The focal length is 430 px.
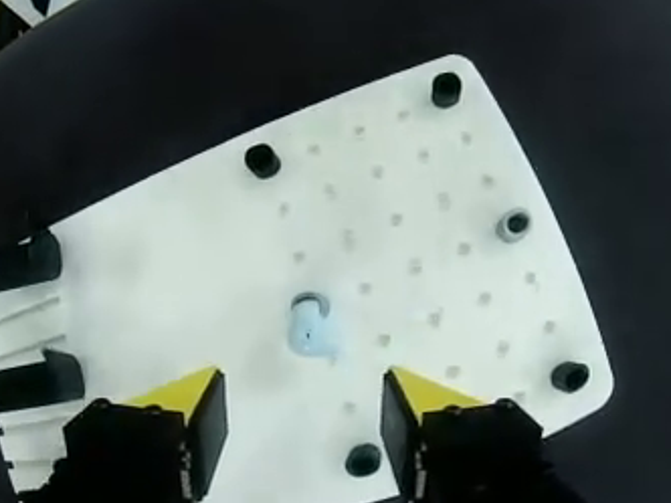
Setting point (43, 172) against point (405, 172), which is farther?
point (43, 172)

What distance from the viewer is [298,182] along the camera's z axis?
0.170 meters

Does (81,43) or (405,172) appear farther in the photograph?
(81,43)

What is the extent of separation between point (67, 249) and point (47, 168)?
2.31 inches

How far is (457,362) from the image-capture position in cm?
14.9

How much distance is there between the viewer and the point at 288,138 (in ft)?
0.574

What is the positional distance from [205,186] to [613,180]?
0.178 metres

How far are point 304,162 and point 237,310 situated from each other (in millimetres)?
65

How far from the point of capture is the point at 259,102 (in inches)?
7.32

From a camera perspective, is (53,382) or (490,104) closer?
(53,382)

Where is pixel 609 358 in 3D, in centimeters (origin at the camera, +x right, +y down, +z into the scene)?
(11.0, 4.5, 14.3)

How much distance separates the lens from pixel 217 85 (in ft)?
0.628

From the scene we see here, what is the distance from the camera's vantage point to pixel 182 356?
164 mm

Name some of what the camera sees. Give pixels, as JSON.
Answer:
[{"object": "small blue earbud", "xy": [312, 330]}]

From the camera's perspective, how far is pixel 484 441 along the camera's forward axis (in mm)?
80

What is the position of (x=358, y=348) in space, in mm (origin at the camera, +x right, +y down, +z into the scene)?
(9, 36, 155)

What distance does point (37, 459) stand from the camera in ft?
0.541

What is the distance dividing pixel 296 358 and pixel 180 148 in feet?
0.360
